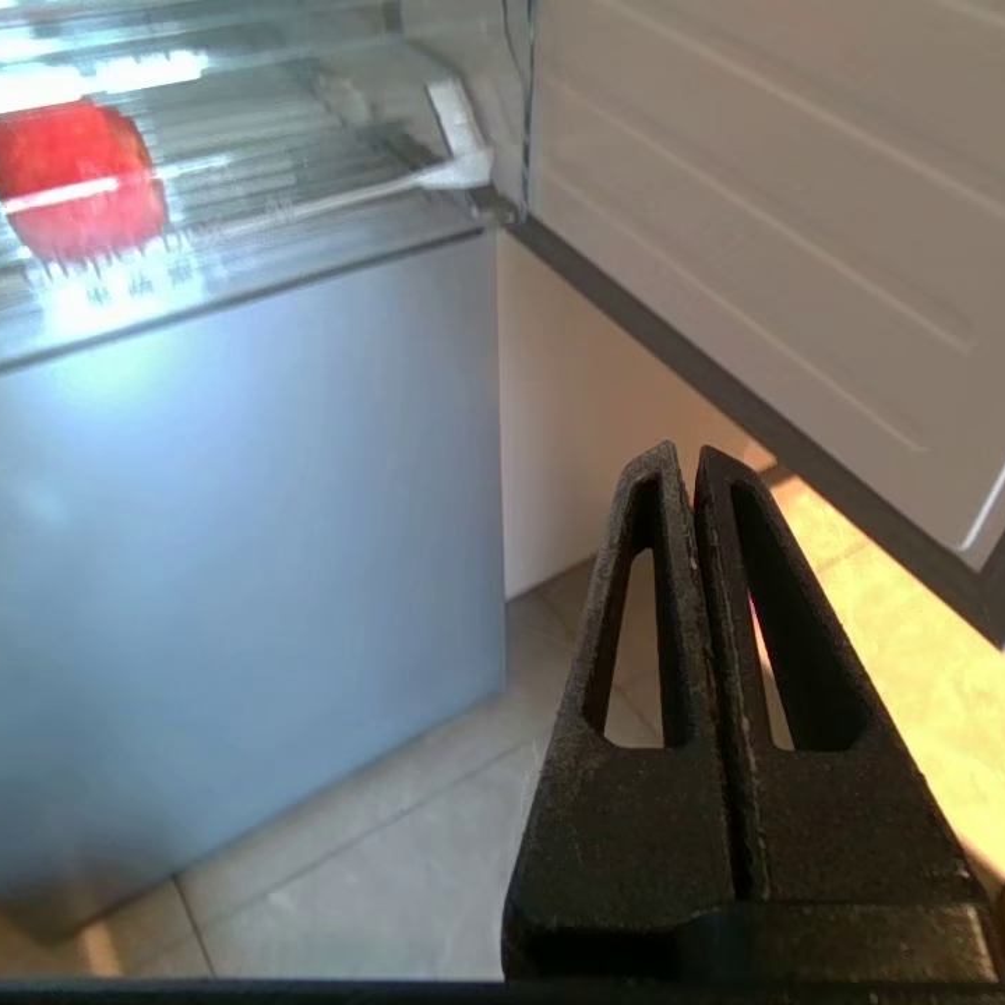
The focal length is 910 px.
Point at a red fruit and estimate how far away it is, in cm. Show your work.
Location: (73, 168)
Edge pixels: (1, 203), (148, 154)
Span in pixels = √((148 − 1)² + (203 − 154)²) = 155 px
Real span ≈ 7.1 cm
Distance = focal length × real span / span in pixels = 910 × 7.1 / 155 = 41.7 cm
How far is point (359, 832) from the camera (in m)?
1.146
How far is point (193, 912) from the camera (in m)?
1.068
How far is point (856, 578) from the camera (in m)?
1.499
